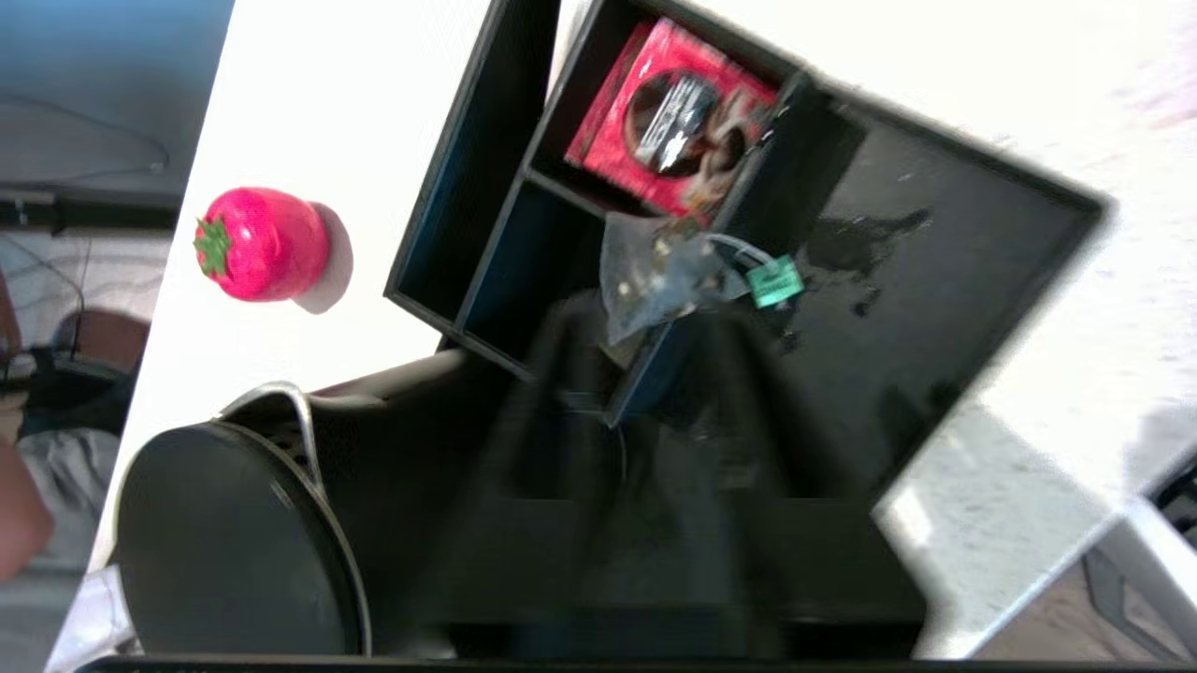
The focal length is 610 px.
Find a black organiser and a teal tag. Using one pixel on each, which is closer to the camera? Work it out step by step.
Black organiser: pixel (932, 235), depth ≈ 25.8 cm
Teal tag: pixel (774, 281), depth ≈ 28.8 cm
Comparison: 25.8 < 28.8
Closer: black organiser
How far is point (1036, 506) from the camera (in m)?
0.261
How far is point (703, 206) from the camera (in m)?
0.270
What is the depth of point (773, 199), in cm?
27.9
